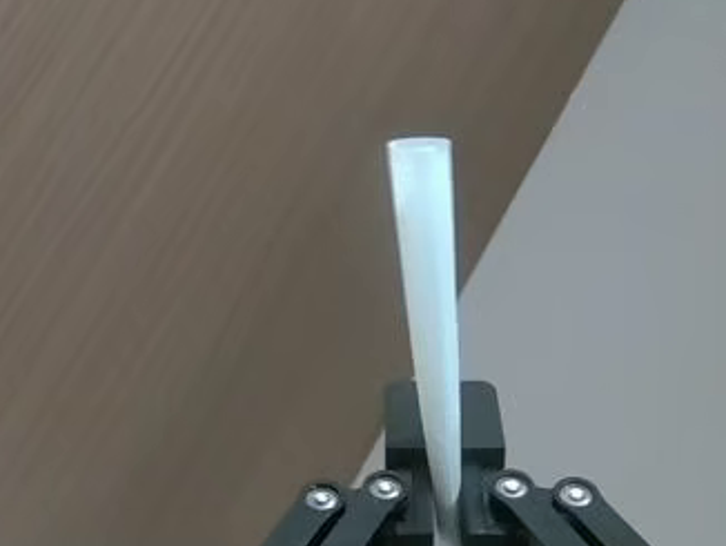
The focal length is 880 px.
How far is the surface at column 553, row 85 away from the straw at column 428, row 293?
A. 0.268 metres B. 0.642 metres C. 0.415 metres
B
Which one is farther, camera-wise: the straw at column 428, row 293 or the surface at column 339, row 1?
A. the straw at column 428, row 293 B. the surface at column 339, row 1
B
At what distance from the camera does the surface at column 553, row 85 appear?
A. 0.751 metres B. 0.438 metres
A
How far away from the viewer does the surface at column 359, row 259 sit?
A. 1.261 metres B. 0.622 metres C. 0.307 metres D. 0.151 metres
B
Is the surface at column 355, row 50 at a shallower depth than the surface at column 482, row 509?
A. No B. Yes
A
